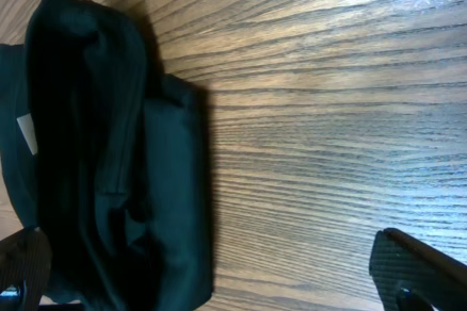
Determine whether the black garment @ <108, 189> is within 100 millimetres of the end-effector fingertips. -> no
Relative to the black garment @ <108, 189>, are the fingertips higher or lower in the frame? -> lower
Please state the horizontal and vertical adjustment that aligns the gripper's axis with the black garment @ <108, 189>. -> 67 millimetres left, 64 millimetres down
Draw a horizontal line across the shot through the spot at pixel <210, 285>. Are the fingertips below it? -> no
